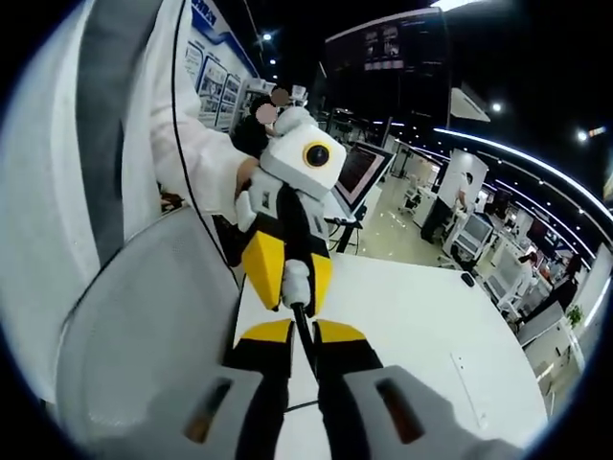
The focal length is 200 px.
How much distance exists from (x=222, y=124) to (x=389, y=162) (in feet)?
10.825

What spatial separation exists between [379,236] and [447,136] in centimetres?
420.4

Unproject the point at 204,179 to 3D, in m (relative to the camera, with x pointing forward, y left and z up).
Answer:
(0.244, 0.139, 0.070)

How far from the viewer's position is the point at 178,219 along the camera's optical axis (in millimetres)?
264

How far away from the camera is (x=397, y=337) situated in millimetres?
433

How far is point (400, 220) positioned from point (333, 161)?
13.632 feet

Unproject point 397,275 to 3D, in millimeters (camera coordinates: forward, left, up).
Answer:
(689, -337, -165)

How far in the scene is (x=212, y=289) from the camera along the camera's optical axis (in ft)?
1.093

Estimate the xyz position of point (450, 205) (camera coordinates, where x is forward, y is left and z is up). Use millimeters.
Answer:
(2872, -2525, 452)

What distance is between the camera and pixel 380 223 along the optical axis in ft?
11.061

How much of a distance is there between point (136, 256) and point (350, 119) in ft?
17.272

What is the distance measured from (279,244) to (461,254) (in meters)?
3.222

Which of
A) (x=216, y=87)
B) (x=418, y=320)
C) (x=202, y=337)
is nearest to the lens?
(x=202, y=337)

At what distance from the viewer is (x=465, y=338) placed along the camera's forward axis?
44.8 centimetres

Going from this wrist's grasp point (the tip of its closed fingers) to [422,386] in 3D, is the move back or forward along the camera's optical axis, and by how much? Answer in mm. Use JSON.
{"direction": "back", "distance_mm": 82}

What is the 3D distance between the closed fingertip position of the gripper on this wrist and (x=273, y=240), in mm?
64

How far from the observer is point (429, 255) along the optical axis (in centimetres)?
280.0

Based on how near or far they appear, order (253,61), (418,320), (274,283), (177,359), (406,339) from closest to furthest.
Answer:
(274,283)
(177,359)
(406,339)
(418,320)
(253,61)

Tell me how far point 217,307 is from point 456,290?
0.926 m

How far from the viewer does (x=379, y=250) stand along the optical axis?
2.518 meters

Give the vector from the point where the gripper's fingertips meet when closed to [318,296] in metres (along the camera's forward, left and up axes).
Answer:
(0.008, -0.004, 0.017)

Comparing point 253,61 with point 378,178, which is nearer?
point 378,178

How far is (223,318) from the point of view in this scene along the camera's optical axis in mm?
351

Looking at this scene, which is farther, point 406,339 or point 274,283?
point 406,339

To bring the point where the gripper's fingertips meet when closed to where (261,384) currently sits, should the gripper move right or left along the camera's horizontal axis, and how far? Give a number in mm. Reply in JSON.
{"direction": "left", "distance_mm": 19}

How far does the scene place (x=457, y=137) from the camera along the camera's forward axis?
160.20 inches

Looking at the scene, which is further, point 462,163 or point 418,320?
point 462,163
